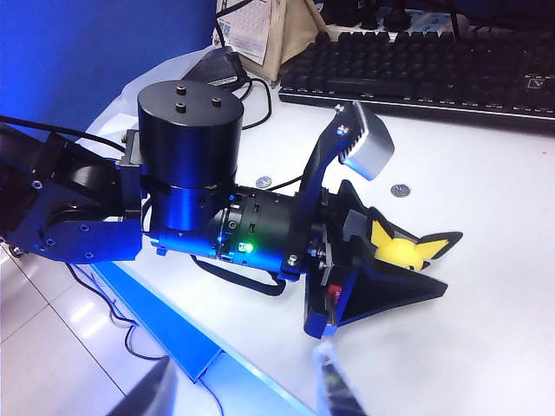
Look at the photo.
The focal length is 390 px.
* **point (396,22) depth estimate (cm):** 57.0
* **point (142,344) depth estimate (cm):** 120.1
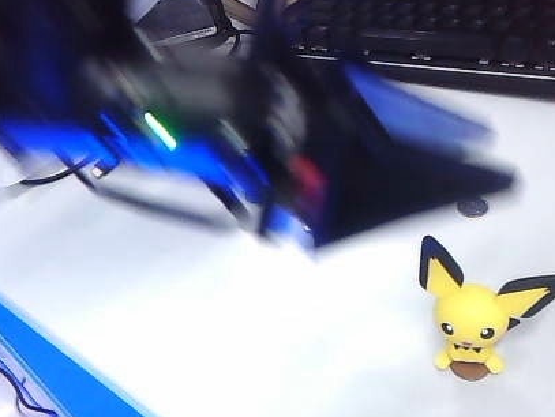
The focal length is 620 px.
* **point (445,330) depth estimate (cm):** 28.8
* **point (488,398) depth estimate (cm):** 29.6
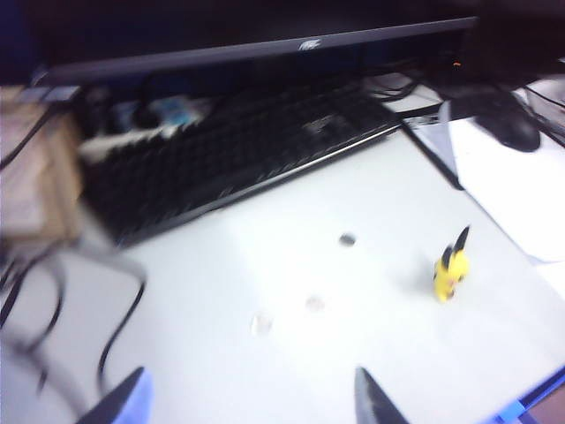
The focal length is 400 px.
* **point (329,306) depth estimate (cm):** 39.6
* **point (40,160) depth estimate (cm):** 38.4
